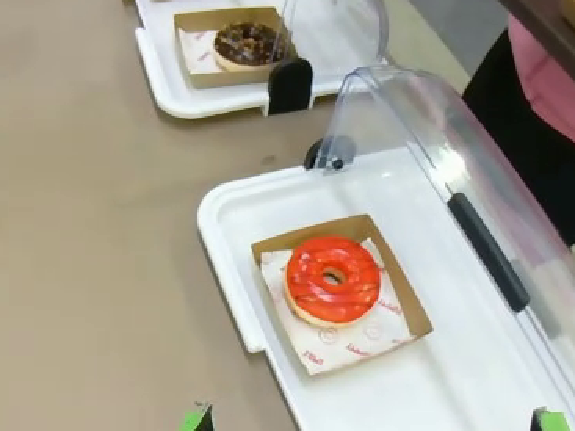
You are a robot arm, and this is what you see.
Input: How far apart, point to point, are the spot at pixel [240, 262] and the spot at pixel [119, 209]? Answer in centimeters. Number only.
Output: 14.6
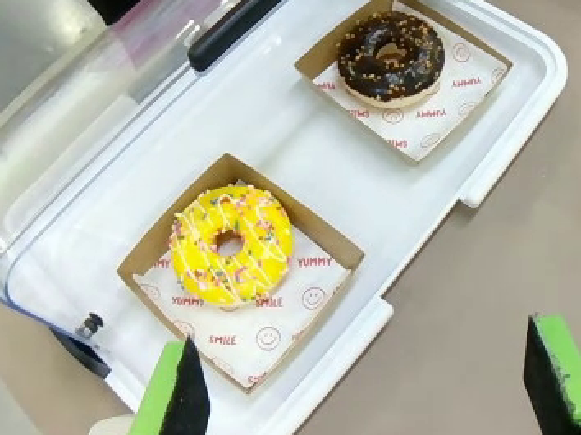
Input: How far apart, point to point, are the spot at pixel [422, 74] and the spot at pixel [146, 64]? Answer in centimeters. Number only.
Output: 24.5
